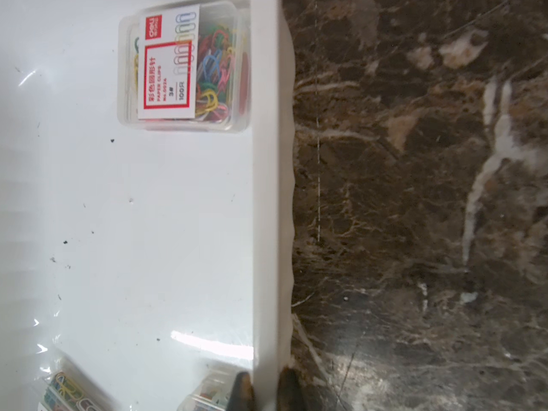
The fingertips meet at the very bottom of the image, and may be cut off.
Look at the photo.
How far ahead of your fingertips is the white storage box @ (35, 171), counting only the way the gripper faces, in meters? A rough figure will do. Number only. 0.12
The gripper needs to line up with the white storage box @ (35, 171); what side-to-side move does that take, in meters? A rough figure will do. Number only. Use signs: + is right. -0.15
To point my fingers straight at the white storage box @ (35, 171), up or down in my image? up
